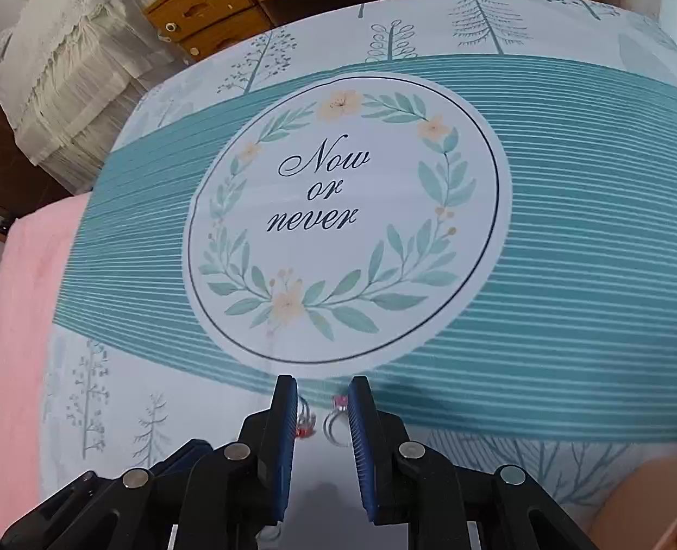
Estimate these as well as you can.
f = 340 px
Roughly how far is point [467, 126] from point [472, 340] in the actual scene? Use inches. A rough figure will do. 5
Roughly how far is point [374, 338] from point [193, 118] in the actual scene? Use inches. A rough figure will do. 11
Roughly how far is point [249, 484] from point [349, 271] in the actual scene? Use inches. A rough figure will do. 4
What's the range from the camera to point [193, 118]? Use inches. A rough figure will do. 11
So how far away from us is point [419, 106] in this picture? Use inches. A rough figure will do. 7
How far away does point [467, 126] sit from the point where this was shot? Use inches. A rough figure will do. 6
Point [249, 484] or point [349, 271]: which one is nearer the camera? point [249, 484]
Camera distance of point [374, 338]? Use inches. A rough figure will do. 6
